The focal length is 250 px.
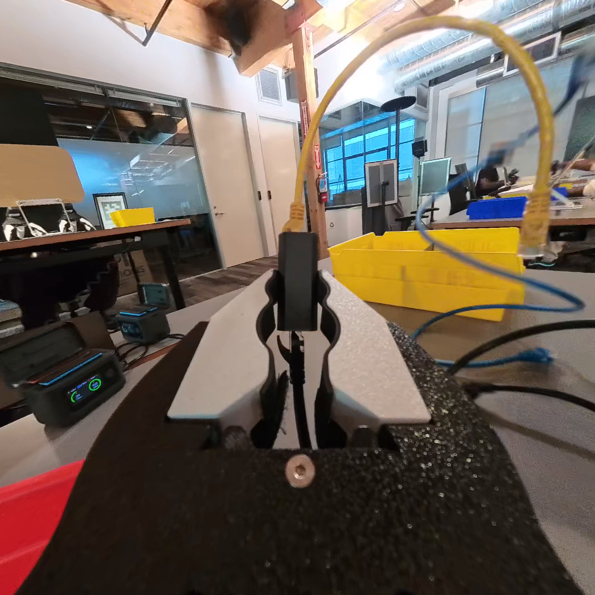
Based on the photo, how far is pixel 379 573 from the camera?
3.8 cm

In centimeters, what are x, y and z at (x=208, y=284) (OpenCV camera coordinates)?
(-124.5, -18.8, 347.6)

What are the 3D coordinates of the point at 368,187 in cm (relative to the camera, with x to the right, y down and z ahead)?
(52.9, -82.9, 187.4)

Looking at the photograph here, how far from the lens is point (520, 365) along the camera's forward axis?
26.9 cm

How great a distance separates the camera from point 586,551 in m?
0.131

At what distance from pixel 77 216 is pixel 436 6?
18.410 ft

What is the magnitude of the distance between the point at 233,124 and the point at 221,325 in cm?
490.2

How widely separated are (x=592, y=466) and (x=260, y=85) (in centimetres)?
544.4

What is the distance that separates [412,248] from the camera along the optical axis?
0.568 metres

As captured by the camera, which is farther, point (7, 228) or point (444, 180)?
point (444, 180)

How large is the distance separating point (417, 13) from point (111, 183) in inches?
202.25

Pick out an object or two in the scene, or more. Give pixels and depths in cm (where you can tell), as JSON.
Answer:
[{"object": "black cable", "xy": [515, 338]}, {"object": "yellow divided bin", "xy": [428, 273], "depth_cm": 38.3}, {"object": "blue ethernet cord", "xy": [531, 355]}]

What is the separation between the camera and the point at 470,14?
3178 mm

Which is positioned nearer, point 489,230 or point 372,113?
point 489,230

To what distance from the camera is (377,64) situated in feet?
13.245

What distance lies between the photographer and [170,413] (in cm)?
6.3

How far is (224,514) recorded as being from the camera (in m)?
0.044

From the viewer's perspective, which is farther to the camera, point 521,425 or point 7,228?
point 7,228
